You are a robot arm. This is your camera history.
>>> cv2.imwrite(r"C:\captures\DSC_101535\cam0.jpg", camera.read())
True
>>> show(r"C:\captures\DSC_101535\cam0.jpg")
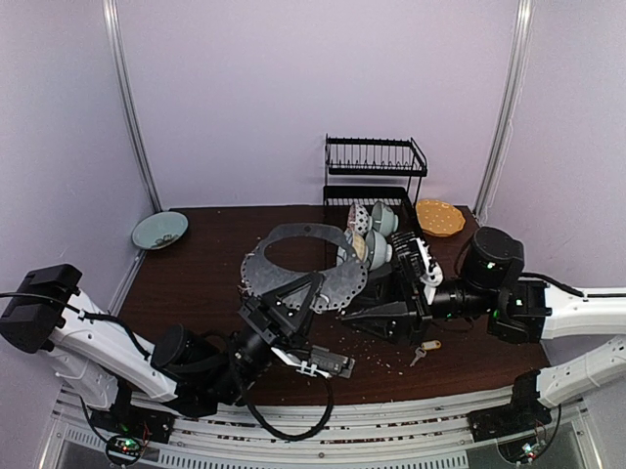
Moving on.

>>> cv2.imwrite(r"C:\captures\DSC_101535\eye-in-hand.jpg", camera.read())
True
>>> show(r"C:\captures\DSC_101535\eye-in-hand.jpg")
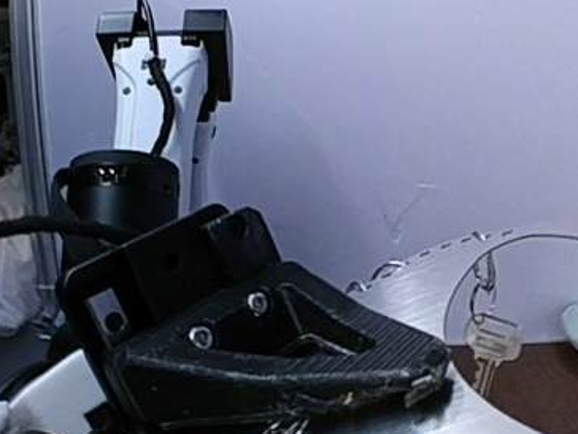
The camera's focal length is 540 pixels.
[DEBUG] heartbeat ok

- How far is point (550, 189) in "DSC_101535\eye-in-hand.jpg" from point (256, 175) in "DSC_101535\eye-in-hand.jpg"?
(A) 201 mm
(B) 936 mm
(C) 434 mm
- C
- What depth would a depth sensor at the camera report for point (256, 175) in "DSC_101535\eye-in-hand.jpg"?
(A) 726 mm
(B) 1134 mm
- A
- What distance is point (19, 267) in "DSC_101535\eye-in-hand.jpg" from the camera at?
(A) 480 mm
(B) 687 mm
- B
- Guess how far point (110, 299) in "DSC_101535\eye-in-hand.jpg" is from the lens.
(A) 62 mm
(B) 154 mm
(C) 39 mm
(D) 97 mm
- B
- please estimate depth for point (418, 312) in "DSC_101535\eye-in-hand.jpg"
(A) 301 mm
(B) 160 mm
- B
